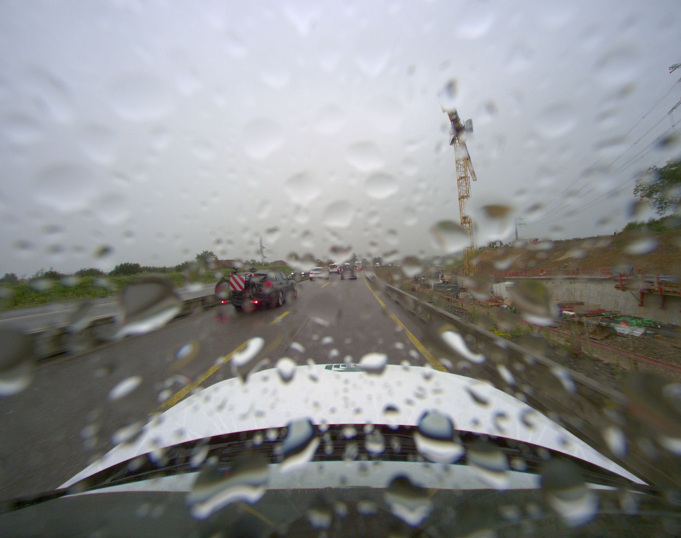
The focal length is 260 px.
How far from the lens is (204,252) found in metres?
7.96

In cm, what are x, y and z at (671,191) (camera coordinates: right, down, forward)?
(5558, -1281, 4334)

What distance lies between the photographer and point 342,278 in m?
28.9

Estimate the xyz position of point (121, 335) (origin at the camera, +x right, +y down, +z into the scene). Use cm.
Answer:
(-517, 155, 626)

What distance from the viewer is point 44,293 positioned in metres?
18.1

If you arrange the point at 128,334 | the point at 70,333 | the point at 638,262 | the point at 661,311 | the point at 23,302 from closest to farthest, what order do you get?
1. the point at 70,333
2. the point at 128,334
3. the point at 23,302
4. the point at 661,311
5. the point at 638,262

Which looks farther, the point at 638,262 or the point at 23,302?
the point at 638,262

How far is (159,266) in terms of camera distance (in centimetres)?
1794

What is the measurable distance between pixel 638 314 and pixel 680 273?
18.6 ft

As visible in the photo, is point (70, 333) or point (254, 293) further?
point (254, 293)

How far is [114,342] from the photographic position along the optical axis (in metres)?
6.02

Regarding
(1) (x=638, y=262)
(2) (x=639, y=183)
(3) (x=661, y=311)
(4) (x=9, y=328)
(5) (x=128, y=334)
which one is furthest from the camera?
(2) (x=639, y=183)

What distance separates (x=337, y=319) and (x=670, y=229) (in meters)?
55.6

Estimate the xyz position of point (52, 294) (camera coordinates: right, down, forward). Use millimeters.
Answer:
(-20213, 1749, 18615)

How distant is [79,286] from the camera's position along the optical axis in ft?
69.3

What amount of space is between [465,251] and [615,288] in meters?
22.6

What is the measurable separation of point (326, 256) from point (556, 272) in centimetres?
3945

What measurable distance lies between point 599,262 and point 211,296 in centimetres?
5578

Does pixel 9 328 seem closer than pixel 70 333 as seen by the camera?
No

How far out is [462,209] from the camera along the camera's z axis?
50988 mm

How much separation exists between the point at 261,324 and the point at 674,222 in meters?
58.8

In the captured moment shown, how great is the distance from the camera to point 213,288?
805cm

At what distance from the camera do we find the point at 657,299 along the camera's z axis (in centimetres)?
2738
